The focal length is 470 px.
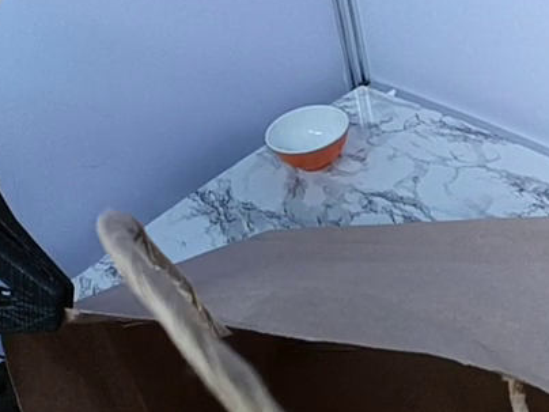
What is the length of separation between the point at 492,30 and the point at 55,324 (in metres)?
0.624

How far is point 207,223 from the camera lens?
2.098ft

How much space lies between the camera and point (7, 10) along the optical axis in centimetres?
49.1

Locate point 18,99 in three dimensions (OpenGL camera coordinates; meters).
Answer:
(-0.337, 0.141, -0.546)

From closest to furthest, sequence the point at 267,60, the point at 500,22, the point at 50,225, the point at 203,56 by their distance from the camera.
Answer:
1. the point at 500,22
2. the point at 50,225
3. the point at 203,56
4. the point at 267,60

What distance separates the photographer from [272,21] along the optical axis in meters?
0.722

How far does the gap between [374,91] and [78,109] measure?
48.2cm

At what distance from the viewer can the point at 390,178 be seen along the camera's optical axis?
0.602m

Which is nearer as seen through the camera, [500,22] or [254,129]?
[500,22]

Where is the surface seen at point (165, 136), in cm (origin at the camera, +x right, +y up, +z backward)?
(-16.7, 10.6, -69.8)

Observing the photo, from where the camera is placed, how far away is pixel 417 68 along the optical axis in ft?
2.386

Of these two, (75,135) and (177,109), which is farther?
(177,109)

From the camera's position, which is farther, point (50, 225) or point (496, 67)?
point (50, 225)

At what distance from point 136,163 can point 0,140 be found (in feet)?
0.687

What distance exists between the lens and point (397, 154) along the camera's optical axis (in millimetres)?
639

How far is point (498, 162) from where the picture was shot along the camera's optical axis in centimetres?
57.1

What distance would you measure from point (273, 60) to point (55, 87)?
353 mm

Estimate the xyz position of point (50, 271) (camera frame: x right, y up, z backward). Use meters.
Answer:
(-0.070, -0.019, -0.134)

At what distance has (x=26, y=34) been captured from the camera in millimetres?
519

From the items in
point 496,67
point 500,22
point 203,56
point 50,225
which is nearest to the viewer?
point 500,22

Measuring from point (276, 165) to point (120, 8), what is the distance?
320mm

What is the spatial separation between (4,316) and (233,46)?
0.636 meters

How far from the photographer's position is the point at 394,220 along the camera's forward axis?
1.780ft
